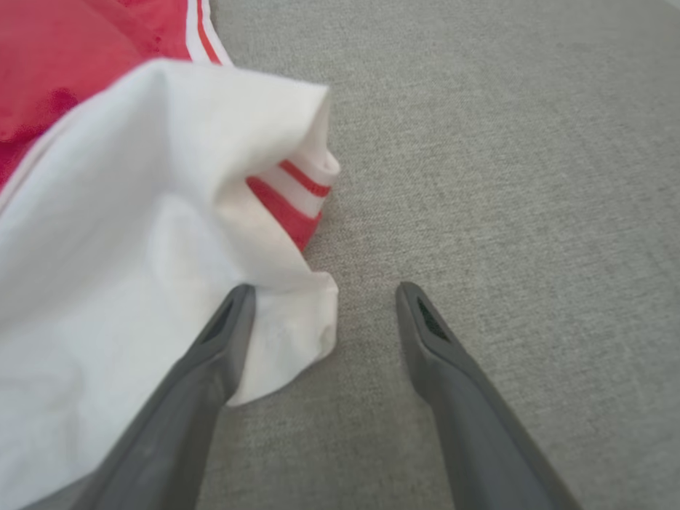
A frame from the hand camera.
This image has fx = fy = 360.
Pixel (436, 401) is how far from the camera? 78 millimetres
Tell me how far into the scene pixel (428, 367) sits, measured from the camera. 81 millimetres
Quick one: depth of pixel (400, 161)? 135 millimetres
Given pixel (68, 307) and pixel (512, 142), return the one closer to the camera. pixel (68, 307)
